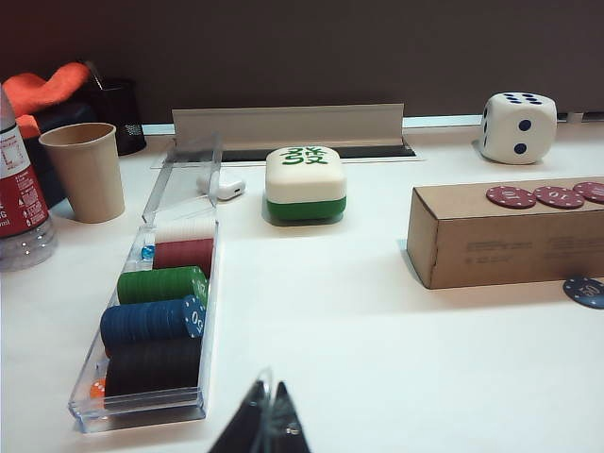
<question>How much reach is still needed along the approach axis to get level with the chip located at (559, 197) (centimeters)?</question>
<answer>~26.4 centimeters.</answer>
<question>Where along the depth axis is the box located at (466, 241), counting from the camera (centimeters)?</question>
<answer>~34.7 centimeters.</answer>
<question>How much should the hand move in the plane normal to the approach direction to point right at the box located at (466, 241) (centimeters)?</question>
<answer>Right 13.3 centimeters, then down 9.8 centimeters.</answer>
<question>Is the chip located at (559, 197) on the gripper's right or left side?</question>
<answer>Right.</answer>
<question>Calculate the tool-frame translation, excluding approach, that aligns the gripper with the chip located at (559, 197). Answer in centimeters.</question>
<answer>Right 21.4 centimeters, then down 7.3 centimeters.</answer>
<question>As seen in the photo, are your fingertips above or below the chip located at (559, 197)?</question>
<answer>Below.</answer>
